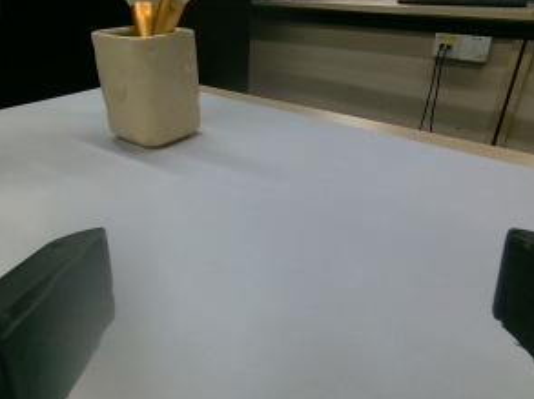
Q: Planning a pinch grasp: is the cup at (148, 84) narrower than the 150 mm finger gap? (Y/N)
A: Y
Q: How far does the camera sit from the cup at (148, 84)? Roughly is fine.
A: 15 in
